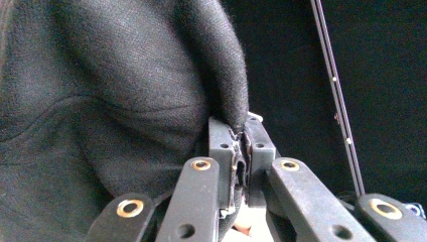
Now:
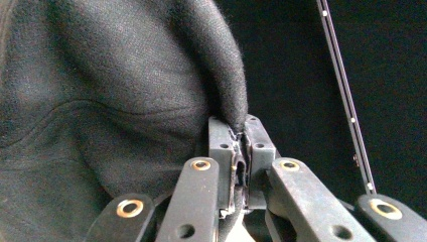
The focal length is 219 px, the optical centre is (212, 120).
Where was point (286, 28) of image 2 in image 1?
out of view
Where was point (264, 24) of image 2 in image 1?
out of view
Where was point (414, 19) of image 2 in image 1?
out of view
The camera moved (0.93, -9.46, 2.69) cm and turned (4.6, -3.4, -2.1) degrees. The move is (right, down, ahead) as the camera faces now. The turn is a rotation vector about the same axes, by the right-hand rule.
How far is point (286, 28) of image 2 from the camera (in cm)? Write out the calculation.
Same point in image 1: out of view, so can't triangulate
Depth: about 110.6 cm
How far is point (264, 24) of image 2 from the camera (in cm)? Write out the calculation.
Same point in image 1: out of view, so can't triangulate
Depth: about 114.8 cm
